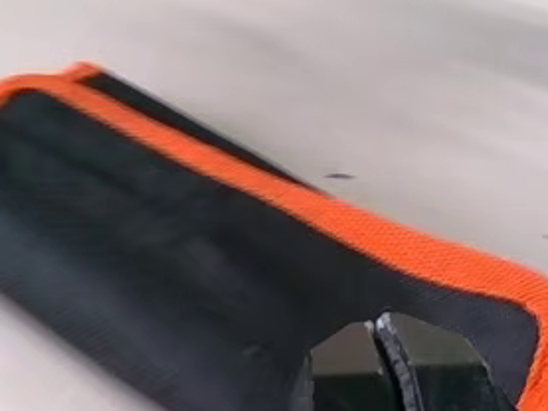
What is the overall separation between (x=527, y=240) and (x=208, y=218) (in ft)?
0.284

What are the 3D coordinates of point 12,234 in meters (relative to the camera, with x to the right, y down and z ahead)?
(-0.054, 0.006, 0.162)

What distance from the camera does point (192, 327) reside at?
0.145m

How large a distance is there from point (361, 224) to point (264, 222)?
0.070 feet

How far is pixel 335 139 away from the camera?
226 mm

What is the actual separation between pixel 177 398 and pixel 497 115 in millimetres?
154

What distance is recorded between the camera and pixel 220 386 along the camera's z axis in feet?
0.446

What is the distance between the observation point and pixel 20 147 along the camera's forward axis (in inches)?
7.27

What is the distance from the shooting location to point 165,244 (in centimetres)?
16.3

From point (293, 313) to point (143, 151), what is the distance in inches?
2.50

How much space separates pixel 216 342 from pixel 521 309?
58mm

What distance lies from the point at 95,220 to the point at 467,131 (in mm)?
123

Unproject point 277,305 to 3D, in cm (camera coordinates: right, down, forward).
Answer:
(0.1, 1.9, 15.0)

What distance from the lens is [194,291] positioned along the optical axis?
15.2 cm

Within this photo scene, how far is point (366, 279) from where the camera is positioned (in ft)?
0.511

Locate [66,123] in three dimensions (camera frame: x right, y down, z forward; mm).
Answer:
(-51, -20, 194)

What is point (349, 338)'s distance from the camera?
8.6 centimetres

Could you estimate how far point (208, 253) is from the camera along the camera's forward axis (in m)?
0.162
